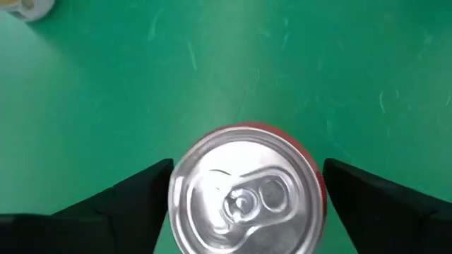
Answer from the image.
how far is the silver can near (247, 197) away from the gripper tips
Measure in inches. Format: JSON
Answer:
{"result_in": 0.9}
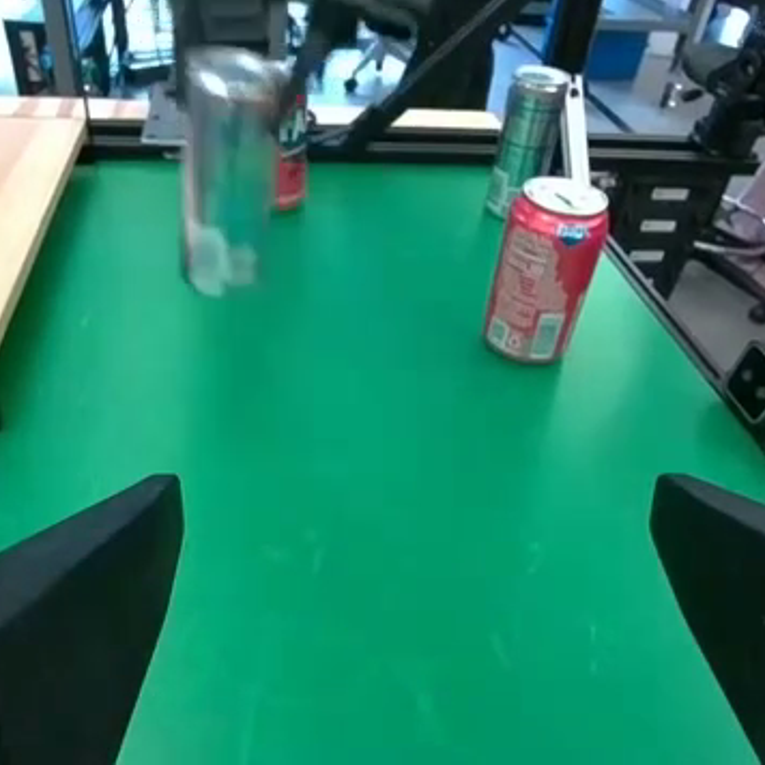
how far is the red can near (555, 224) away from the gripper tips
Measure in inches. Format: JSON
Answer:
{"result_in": 14.7}
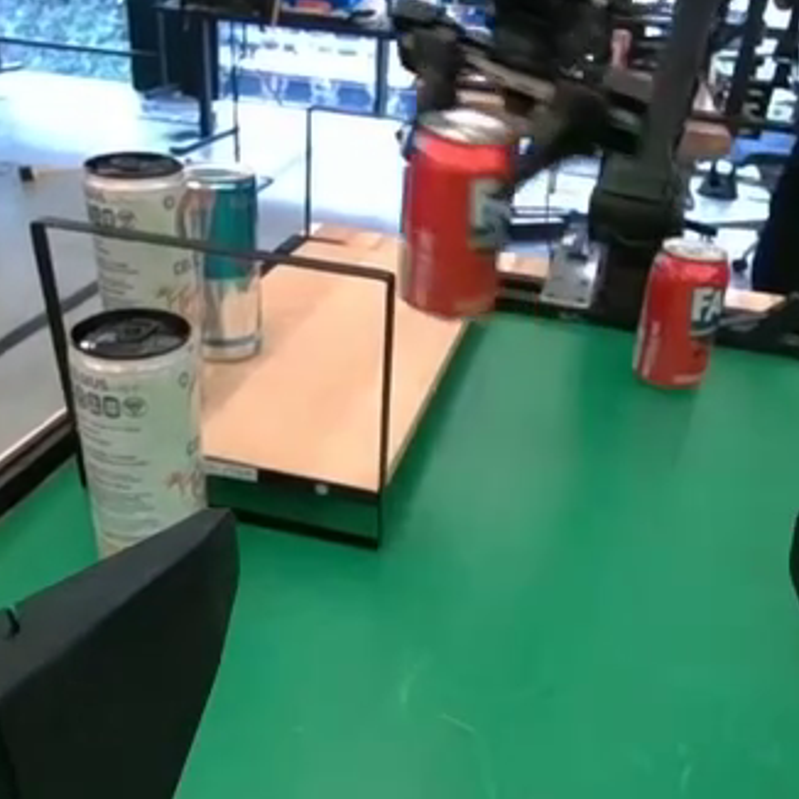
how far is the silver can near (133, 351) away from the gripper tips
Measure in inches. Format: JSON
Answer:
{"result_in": 11.6}
